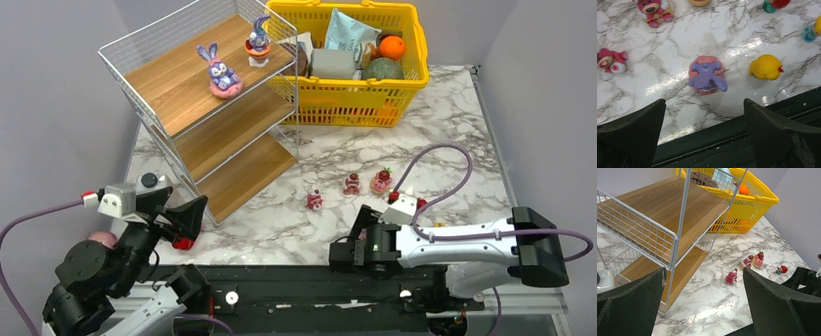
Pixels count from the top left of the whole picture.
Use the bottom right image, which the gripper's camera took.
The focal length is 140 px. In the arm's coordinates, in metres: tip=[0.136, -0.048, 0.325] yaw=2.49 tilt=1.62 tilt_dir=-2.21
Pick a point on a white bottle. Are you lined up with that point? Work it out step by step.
White bottle: pixel (602, 280)
Spot straight below the gripper: (672, 335)
Gap right in the picture ≈ -0.154 m
Gap up in the picture ≈ 0.046 m
Picture right, in the arm's axes = (cos(yaw), sin(yaw)) = (cos(2.49), sin(2.49)) = (-0.795, 0.606)
Picture up, in the arm's axes = (-sin(yaw), cos(yaw)) = (-0.606, -0.795)
Move = gap right × picture right + gap up × picture up = -0.154 × (-0.795, 0.606) + 0.046 × (-0.606, -0.795) = (0.095, -0.130) m
Target = tip + move = (0.136, -0.048) + (0.095, -0.130) = (0.231, -0.178) m
Length of the move = √(0.095² + (-0.130)²) = 0.161 m
Lined up (within 0.02 m)? 0.161 ≥ 0.02, so no
